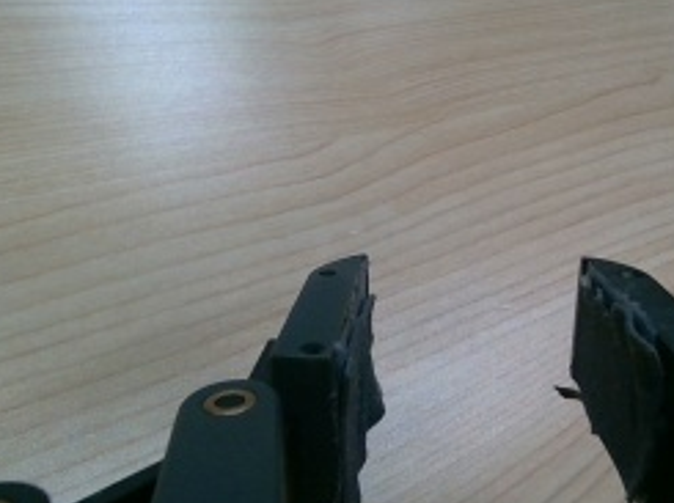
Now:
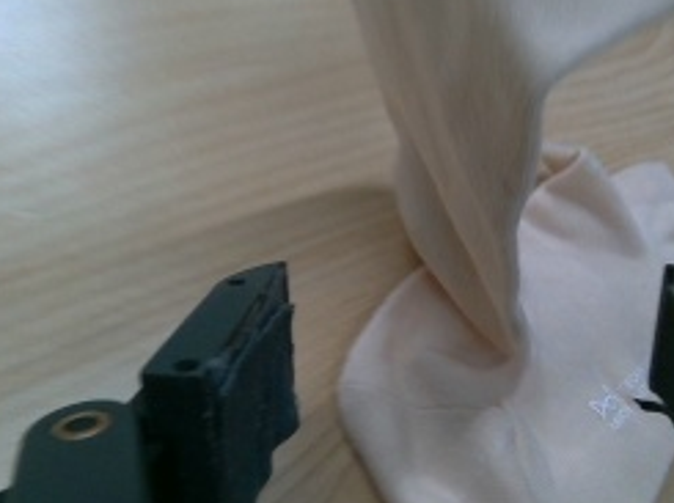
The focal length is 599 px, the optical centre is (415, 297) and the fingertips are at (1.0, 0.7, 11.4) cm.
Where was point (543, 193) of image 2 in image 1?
out of view
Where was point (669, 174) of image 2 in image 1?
out of view
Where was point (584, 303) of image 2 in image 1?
out of view
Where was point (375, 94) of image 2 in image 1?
[617, 125]
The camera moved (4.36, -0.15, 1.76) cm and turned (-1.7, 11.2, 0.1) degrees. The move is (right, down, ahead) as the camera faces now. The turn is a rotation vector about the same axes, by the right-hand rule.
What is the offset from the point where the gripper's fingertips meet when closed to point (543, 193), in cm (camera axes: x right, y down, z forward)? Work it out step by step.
Same point in image 1: out of view, so can't triangulate
Depth: about 20.5 cm
Right of the camera = (x - centre x) * depth / focal length = (543 - 415) * 20.5 / 599 = 4.4 cm
Down from the camera = (y - centre y) * depth / focal length = (193 - 297) * 20.5 / 599 = -3.6 cm
From the fingertips = (right, down, depth) - fingertips = (4.4, -3.6, 20.5) - (1.0, 0.7, 11.4) = (3.4, -4.3, 9.1) cm
Between the fingers? no
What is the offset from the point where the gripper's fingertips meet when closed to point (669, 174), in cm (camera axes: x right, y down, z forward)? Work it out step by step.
Same point in image 1: out of view, so can't triangulate
Depth: about 24.3 cm
Right of the camera = (x - centre x) * depth / focal length = (669 - 415) * 24.3 / 599 = 10.3 cm
Down from the camera = (y - centre y) * depth / focal length = (174 - 297) * 24.3 / 599 = -5.0 cm
From the fingertips = (right, down, depth) - fingertips = (10.3, -5.0, 24.3) - (1.0, 0.7, 11.4) = (9.3, -5.7, 12.9) cm
Between the fingers? no
